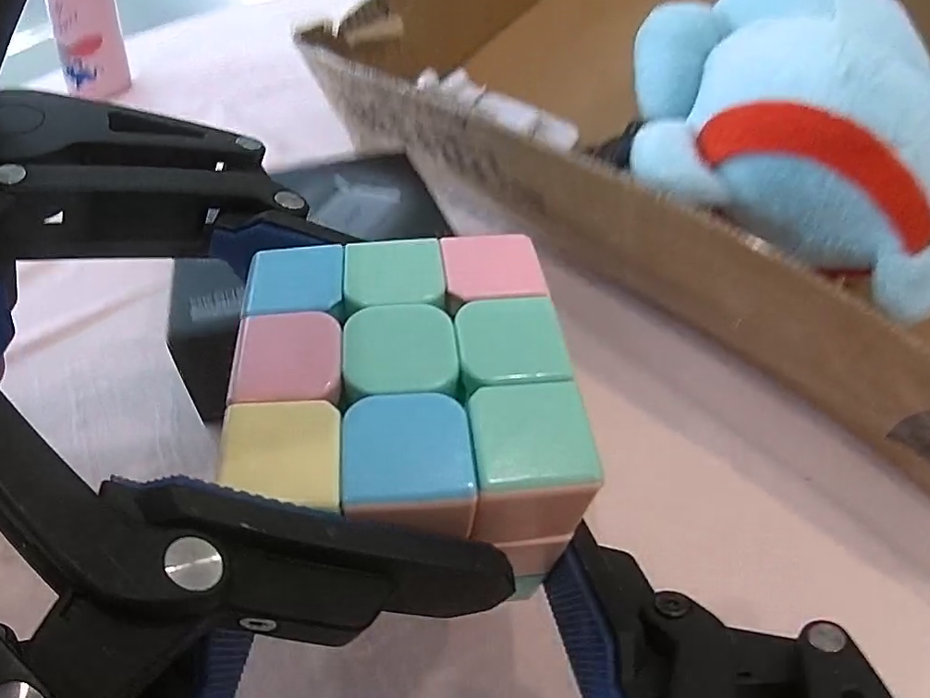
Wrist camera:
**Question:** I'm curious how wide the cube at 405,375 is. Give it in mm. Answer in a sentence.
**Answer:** The estimated width of the cube at 405,375 is 20 millimeters.

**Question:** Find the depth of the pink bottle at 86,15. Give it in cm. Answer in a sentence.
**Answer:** Seen from the camera, the pink bottle at 86,15 lies at a depth of 36 centimeters.

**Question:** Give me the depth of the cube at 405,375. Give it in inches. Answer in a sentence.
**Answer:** The cube at 405,375 lies at roughly 4 inches from the camera.

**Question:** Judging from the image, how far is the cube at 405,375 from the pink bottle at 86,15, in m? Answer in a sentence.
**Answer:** The 3D distance between the cube at 405,375 and the pink bottle at 86,15 comes to 0.46 meters.

